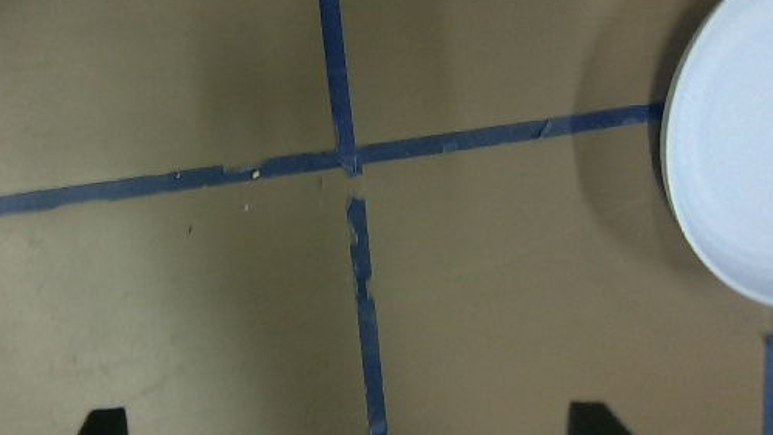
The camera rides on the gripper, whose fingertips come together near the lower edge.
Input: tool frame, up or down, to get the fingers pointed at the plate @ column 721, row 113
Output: up
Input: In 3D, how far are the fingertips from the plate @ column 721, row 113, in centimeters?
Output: 34.7 centimeters
